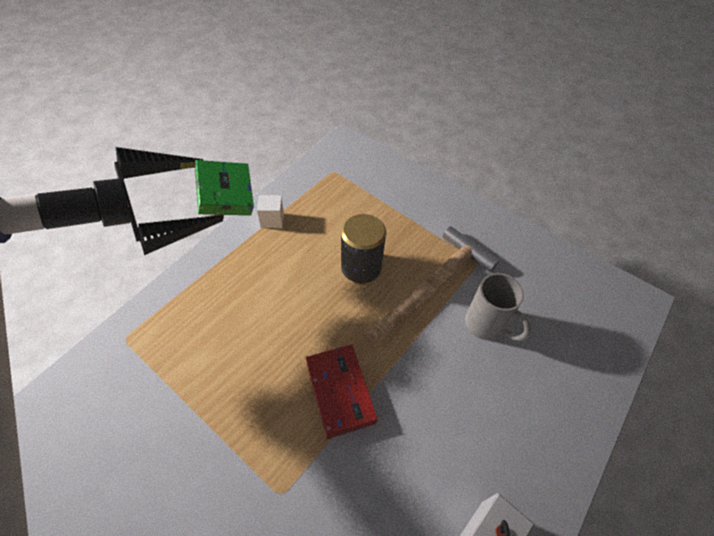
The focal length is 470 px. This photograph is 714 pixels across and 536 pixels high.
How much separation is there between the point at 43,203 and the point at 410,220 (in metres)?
0.599

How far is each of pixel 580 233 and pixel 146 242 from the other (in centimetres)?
158.8

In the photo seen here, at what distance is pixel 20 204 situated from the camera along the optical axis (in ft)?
1.882

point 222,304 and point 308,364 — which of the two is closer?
point 308,364

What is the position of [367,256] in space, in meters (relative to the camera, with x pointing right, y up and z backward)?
(0.017, 0.018, -0.761)

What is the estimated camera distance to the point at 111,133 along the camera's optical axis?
196.9 centimetres

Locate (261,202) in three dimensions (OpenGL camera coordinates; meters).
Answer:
(-0.175, 0.121, -0.865)

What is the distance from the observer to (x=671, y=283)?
163.4 cm

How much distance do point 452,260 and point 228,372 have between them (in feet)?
1.394

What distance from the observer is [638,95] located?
224.3cm

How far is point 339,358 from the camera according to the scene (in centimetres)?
72.7

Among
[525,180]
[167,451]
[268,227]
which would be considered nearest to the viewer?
[167,451]

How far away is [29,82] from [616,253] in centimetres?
259.9

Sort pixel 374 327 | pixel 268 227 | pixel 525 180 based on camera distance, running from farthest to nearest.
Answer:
1. pixel 525 180
2. pixel 268 227
3. pixel 374 327

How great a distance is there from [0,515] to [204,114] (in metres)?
1.973

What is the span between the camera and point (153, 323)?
0.775m

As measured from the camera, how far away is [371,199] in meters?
0.946

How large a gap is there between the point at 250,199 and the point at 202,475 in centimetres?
39.8

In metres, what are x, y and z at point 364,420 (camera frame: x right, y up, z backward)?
(0.011, -0.219, -0.675)

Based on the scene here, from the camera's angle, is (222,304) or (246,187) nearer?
(246,187)

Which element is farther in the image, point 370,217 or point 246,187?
point 370,217

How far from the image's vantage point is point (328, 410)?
681 millimetres

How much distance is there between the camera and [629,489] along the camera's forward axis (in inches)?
49.36
